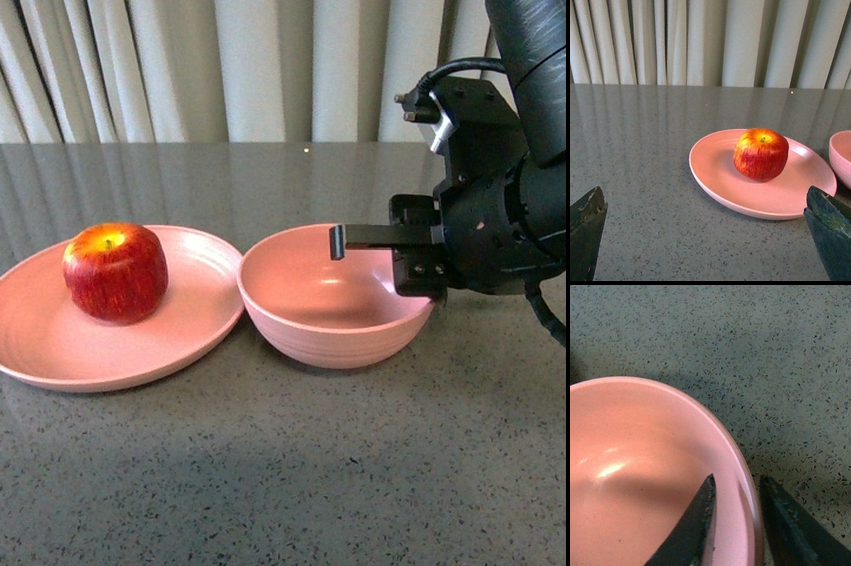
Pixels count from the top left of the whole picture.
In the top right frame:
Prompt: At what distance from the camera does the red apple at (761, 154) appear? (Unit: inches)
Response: Approximately 11.8 inches

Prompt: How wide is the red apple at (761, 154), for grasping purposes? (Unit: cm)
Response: Approximately 6.6 centimetres

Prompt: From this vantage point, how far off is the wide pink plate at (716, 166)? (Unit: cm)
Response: Approximately 36.4 centimetres

